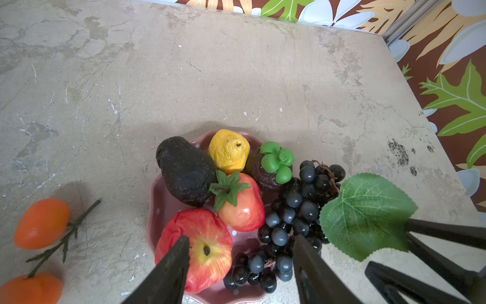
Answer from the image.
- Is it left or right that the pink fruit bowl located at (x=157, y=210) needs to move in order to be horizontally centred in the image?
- Right
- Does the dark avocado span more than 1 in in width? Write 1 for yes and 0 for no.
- 1
